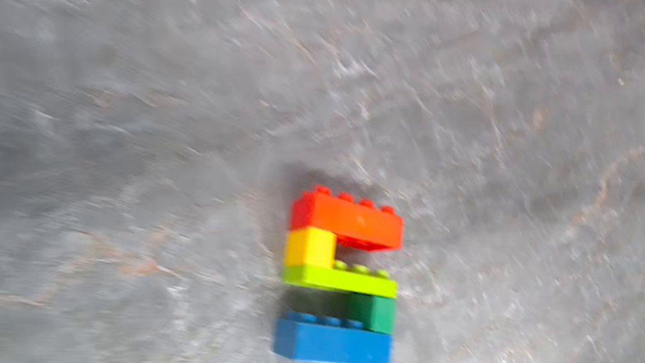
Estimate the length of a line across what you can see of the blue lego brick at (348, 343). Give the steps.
True size ≈ 6.9 cm
Endpoints: (276, 333), (390, 349)
Size in the image = √((390 - 276)² + (349 - 333)²) = 115 px
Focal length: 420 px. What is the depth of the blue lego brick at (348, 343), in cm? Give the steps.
Distance from the camera = focal length · true size / size in the image = 420 · 6.9 / 115 = 25.2 cm
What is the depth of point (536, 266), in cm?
37.0
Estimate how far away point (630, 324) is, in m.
0.434
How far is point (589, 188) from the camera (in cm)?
41.9
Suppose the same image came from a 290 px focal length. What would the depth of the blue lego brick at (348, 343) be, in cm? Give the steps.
Distance from the camera = focal length · true size / size in the image = 290 · 6.9 / 115 = 17.4 cm
